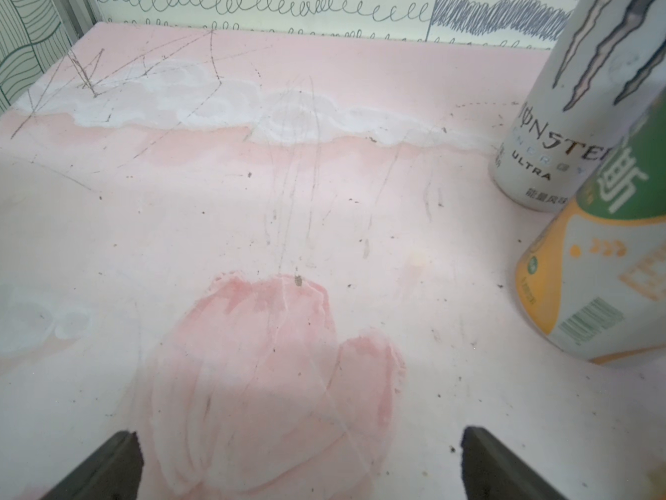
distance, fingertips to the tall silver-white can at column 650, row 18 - 19.7 centimetres.
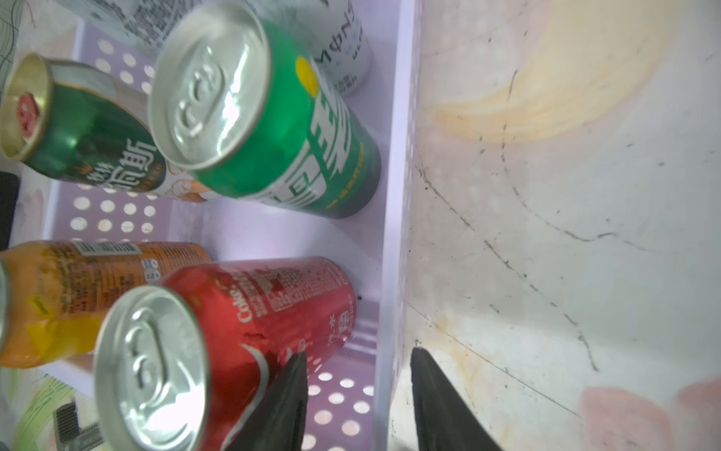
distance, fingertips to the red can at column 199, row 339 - 5.5 centimetres.
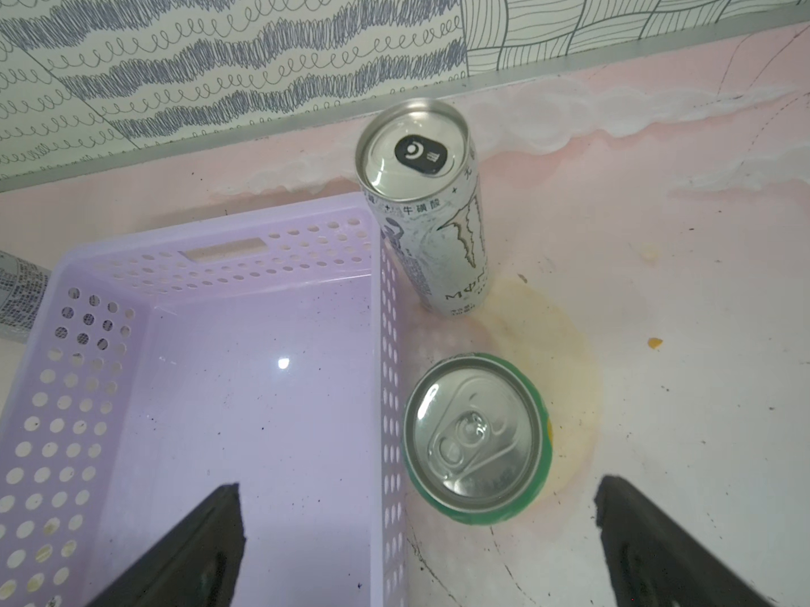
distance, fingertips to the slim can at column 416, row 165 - 12.4 centimetres.
